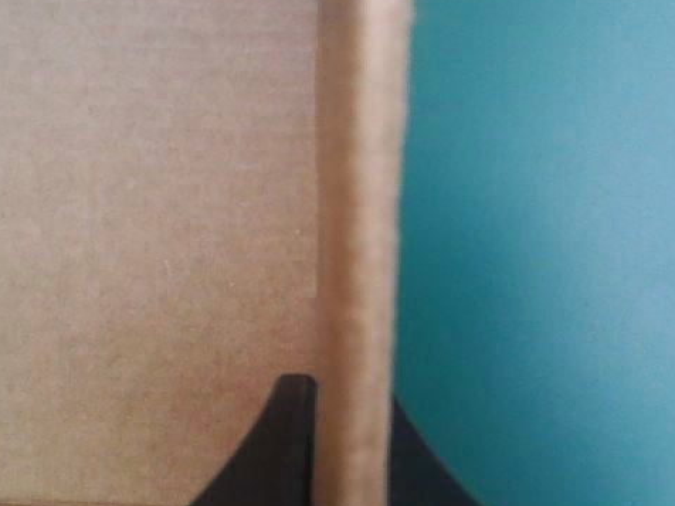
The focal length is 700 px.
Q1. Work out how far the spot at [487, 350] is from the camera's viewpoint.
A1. About 310 mm from the camera.

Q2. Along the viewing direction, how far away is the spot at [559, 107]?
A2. The depth is 318 mm.

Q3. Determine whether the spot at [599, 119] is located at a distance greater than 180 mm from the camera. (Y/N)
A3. Y

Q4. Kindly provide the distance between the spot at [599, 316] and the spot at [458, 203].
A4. They're about 78 mm apart.

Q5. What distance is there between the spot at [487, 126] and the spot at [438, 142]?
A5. I'd say 23 mm.

